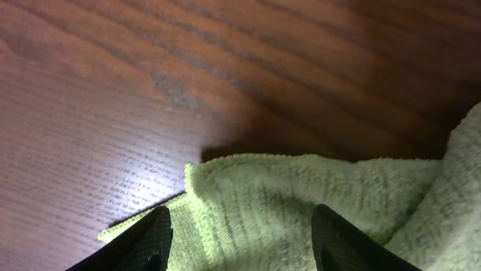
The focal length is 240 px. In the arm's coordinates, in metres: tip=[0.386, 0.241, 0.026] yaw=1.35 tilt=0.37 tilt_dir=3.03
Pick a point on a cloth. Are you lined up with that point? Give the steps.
Cloth: at (408, 199)
Spot straight below the gripper: (240, 205)
Offset right in the image: about 0.079 m
Offset up in the image: about 0.003 m
Image right, in the arm's axes = (cos(yaw), sin(yaw)) = (cos(1.35), sin(1.35)) = (0.219, 0.976)
Image up, in the arm's axes = (-sin(yaw), cos(yaw)) = (-0.976, 0.219)
Move = offset right * image right + offset up * image up = 0.079 * (0.219, 0.976) + 0.003 * (-0.976, 0.219) = (0.014, 0.078) m
Goal = tip + move = (0.386, 0.241) + (0.014, 0.078) = (0.400, 0.319) m
Length of the move = sqrt(0.014^2 + 0.078^2) = 0.079 m
Lined up (within 0.02 m)? 0.079 >= 0.02, so no
